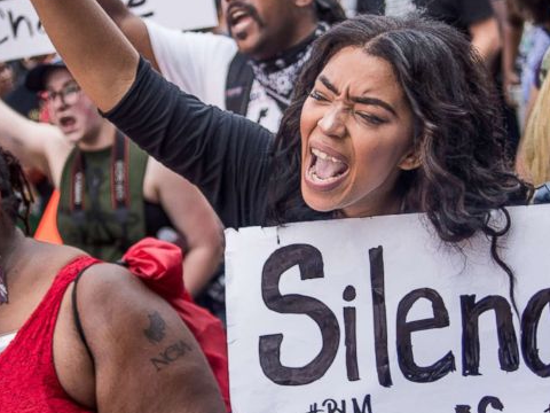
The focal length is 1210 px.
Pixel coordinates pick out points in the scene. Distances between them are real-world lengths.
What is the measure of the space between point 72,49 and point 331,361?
800 mm

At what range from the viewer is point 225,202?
2544 mm

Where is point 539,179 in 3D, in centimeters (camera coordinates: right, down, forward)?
(101, -10, 464)

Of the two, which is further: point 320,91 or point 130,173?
point 130,173

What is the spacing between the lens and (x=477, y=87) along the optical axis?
7.57ft

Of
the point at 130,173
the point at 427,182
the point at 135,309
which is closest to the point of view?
the point at 427,182

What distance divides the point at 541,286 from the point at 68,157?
8.96 feet

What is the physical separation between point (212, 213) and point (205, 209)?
0.03 meters

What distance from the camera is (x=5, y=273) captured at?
9.02 feet

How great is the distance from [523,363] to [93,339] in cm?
91

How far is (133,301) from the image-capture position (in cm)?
261

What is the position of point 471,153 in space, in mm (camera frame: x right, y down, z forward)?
(363, -98, 2248)

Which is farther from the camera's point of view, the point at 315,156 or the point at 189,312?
the point at 189,312

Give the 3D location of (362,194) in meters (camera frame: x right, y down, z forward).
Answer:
(0.16, -0.02, 2.22)

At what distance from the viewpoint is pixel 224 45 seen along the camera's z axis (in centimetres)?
431

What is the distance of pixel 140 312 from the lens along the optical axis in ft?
8.54

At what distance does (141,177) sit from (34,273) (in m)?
1.63

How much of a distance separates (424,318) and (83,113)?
2.61 metres

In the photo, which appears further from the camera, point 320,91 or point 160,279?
point 160,279

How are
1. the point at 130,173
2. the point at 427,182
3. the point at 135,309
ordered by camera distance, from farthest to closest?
the point at 130,173, the point at 135,309, the point at 427,182

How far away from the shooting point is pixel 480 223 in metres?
2.18

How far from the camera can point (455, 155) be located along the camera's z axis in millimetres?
2216

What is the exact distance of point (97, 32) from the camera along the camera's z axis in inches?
94.1
